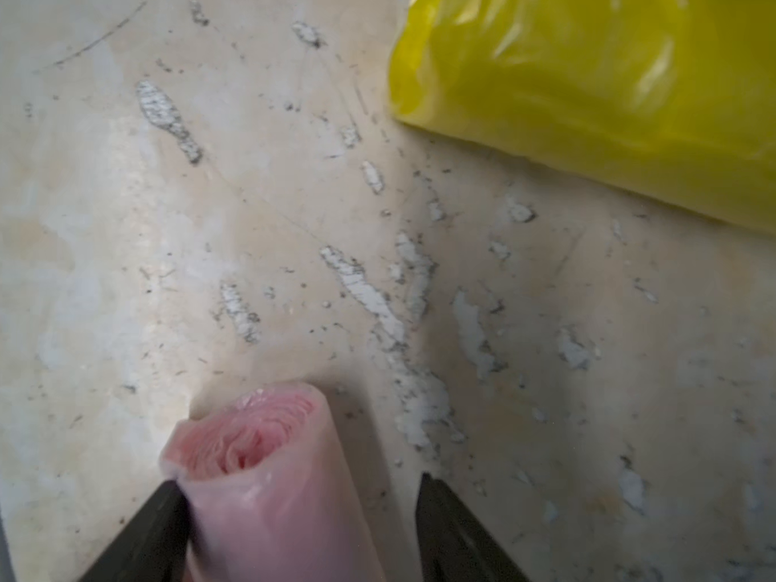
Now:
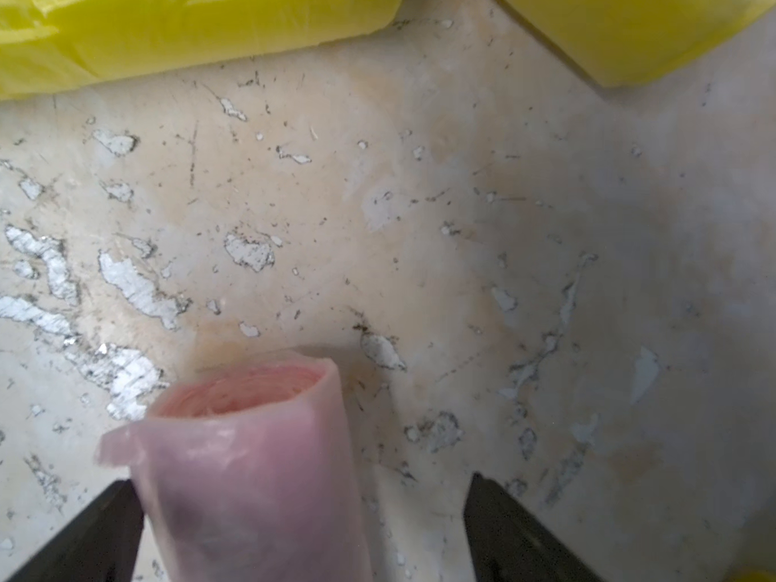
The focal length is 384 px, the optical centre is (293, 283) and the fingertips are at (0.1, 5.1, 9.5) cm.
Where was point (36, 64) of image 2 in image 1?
[569, 148]
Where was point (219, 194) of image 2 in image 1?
[574, 291]
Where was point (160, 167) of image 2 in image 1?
[540, 246]
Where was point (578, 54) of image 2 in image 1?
out of view
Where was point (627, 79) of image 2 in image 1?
out of view
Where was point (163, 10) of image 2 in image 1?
[725, 173]
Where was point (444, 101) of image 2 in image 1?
out of view
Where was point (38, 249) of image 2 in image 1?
[414, 261]
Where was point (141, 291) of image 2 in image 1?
[473, 337]
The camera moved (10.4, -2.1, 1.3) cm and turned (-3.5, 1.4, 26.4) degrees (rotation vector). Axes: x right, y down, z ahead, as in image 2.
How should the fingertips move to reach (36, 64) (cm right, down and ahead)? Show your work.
Match in image 1: (569, 148)
Lens distortion: small
Without the rotation = (569, 148) rotated by (3.5, -1.4, -26.4) degrees = (469, 14)
Disparity in x = 469 - 36 = 433 px
Pixels from centre = 469 - 293 = 176 px
Depth = (focal length * move right - pixels from centre * move ahead) / disparity = (384 * 10.4 - 176 * 1.3) / 433 = (3993.6 - 228.8) / 433 = 3764.8 / 433 = 8.7 cm
Right of the camera: about -5.9 cm
Down from the camera: about -4.6 cm
Offset = (right, down, depth) - fingertips = (-5.9, -4.6, 8.7) - (0.1, 5.1, 9.5) = (-6.0, -9.7, -0.8) cm
Between the fingers? no
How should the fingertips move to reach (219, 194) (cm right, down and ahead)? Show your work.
Match in image 1: (574, 291)
Lens distortion: small
Without the rotation = (574, 291) rotated by (3.5, -1.4, -26.4) degrees = (532, 145)
Disparity in x = 532 - 219 = 313 px
Pixels from centre = 532 - 293 = 239 px
Depth = (focal length * move right - pixels from centre * move ahead) / disparity = (384 * 10.4 - 239 * 1.3) / 313 = (3993.6 - 310.7) / 313 = 3682.9 / 313 = 11.8 cm
Right of the camera = (x - centre x) * depth / focal length = (219 - 293) * 11.8 / 384 = -2.3 cm
Down from the camera = (y - centre y) * depth / focal length = (194 - 283) * 11.8 / 384 = -2.7 cm
Offset = (right, down, depth) - fingertips = (-2.3, -2.7, 11.8) - (0.1, 5.1, 9.5) = (-2.4, -7.8, 2.3) cm
Between the fingers? no
